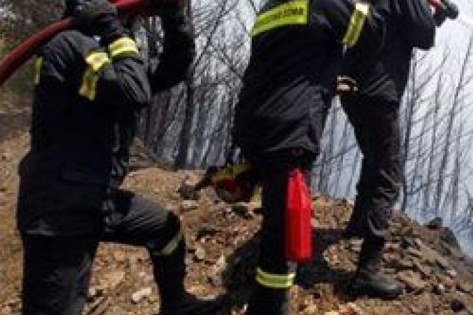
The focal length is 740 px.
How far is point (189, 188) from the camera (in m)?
7.449
